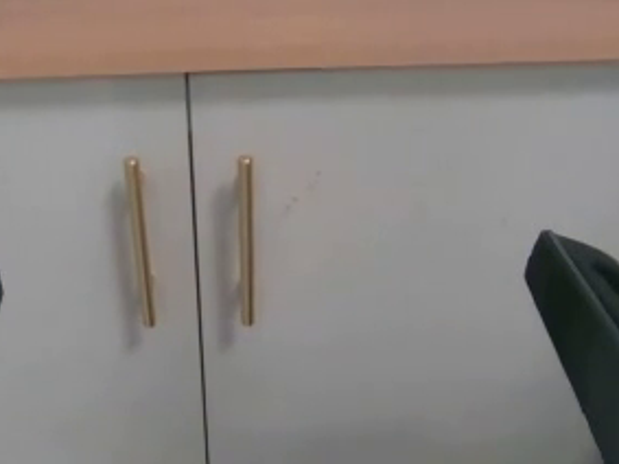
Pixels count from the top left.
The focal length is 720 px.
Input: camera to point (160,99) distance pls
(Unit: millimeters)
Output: 493 millimeters
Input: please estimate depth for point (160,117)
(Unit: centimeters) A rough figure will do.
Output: 50 centimeters
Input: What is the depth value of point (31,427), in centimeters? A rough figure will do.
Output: 64 centimeters
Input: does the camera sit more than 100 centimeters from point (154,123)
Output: No
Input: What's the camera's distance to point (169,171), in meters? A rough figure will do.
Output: 0.52 meters
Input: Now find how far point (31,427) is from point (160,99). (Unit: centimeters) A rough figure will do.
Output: 35 centimeters
